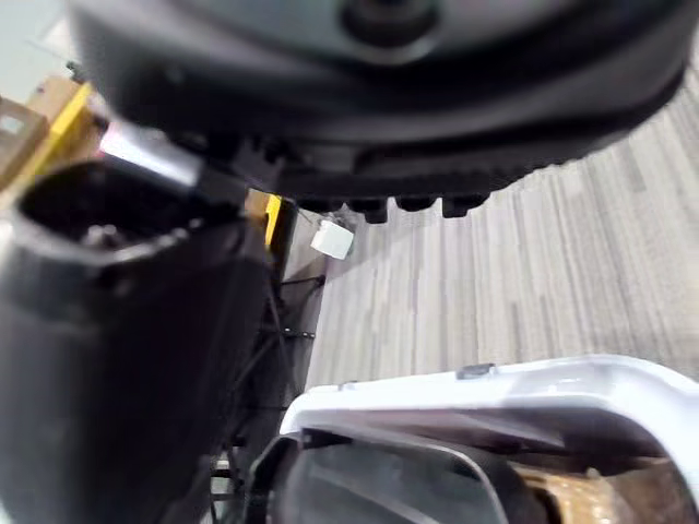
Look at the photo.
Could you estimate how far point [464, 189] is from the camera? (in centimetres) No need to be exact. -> approximately 8 cm
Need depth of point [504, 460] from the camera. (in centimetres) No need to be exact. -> approximately 15 cm
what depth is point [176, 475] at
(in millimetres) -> approximately 68 mm
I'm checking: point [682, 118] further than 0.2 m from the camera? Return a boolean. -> true
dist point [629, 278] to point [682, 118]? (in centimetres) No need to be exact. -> approximately 31 cm
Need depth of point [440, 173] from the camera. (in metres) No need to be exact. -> approximately 0.07 m
